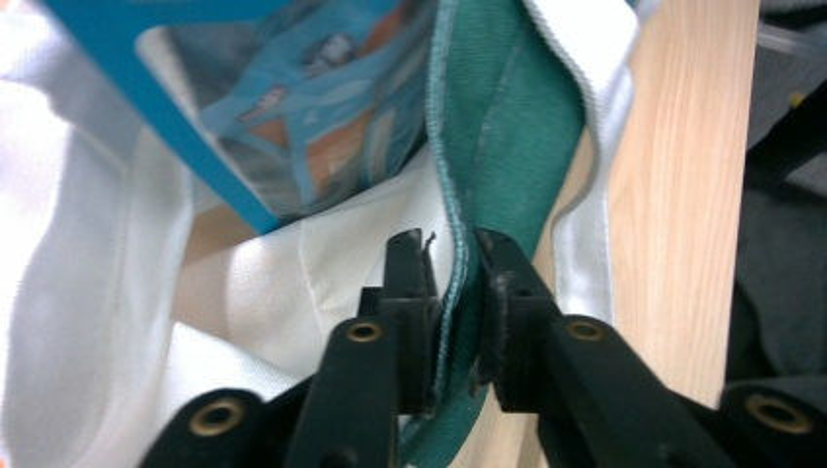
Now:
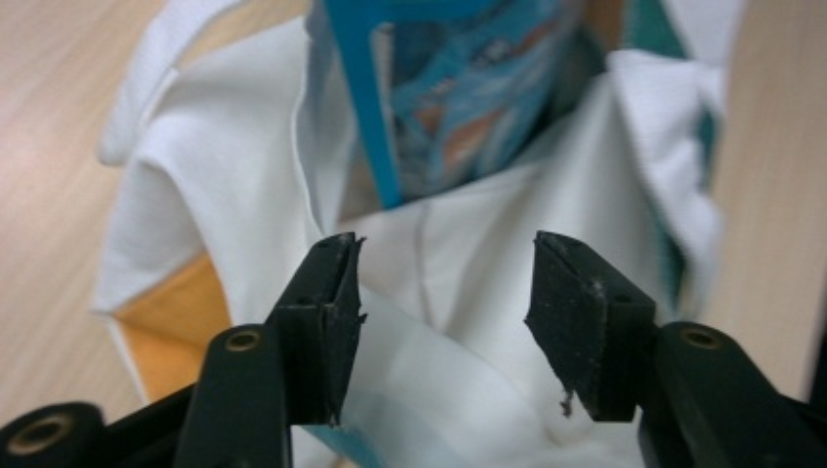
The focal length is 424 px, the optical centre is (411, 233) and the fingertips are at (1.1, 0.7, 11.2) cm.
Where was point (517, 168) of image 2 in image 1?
[409, 172]
